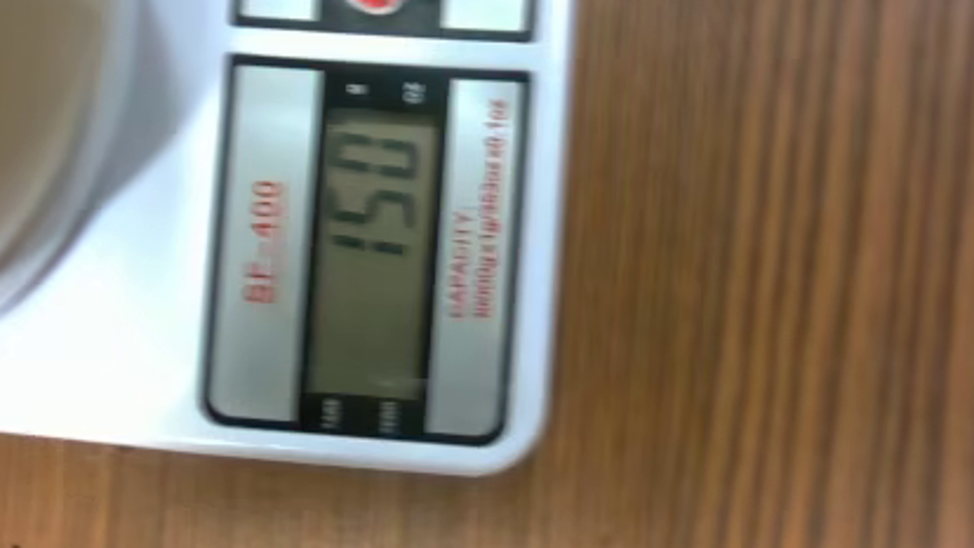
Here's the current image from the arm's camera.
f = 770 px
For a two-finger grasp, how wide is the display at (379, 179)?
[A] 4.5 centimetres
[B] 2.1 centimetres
[B]
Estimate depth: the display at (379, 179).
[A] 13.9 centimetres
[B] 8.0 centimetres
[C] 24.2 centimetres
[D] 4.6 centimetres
[A]
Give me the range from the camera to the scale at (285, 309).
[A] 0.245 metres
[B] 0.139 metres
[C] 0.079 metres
[B]
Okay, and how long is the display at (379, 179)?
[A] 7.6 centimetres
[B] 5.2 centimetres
[B]
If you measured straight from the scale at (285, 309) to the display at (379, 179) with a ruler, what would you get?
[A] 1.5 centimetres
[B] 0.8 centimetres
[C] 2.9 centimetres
[C]
